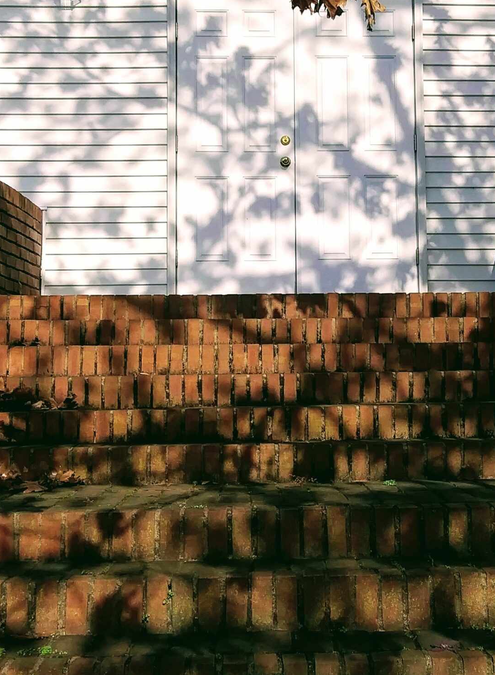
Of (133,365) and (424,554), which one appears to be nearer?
(424,554)

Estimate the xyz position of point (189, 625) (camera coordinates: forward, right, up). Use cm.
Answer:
(272, -18, -90)

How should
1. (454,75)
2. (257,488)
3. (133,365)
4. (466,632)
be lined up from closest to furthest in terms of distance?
(466,632) → (257,488) → (133,365) → (454,75)

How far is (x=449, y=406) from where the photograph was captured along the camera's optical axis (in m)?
3.68

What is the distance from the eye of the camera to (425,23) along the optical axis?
6.15 metres

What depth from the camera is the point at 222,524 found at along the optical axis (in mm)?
2919

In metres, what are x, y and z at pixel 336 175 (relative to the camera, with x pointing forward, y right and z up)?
(6.22, 0.66, 1.21)

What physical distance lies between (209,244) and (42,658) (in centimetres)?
400

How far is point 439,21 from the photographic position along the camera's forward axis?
614 cm

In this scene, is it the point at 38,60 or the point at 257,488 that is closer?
the point at 257,488

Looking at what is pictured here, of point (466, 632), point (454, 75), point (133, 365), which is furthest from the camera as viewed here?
point (454, 75)

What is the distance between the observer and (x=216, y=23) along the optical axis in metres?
6.26

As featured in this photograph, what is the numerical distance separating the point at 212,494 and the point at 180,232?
10.9ft

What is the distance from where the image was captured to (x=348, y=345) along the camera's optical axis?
415cm

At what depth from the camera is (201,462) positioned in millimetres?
3480

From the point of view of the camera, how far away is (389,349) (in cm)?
417

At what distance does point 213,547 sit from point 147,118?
400cm

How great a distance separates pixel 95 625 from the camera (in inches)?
107

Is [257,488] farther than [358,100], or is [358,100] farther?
[358,100]

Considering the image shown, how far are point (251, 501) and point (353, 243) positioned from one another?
3522 mm

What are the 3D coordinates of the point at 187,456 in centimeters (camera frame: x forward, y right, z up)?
(348, -24, -48)

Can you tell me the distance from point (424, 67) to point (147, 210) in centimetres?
231

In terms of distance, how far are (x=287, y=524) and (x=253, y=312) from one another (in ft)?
7.56
